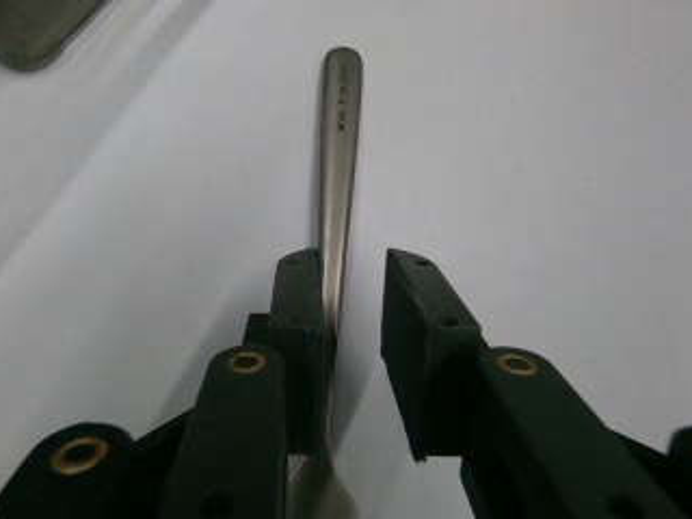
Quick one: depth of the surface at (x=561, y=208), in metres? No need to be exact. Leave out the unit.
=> 0.15
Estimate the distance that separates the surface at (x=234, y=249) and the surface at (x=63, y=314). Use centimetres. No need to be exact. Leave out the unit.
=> 5
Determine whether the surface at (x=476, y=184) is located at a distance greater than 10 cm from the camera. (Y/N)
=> Y
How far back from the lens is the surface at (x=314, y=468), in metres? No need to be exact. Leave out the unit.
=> 0.11
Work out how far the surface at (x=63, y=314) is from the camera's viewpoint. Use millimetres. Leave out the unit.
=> 114
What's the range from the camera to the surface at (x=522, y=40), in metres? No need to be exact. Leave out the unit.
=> 0.18
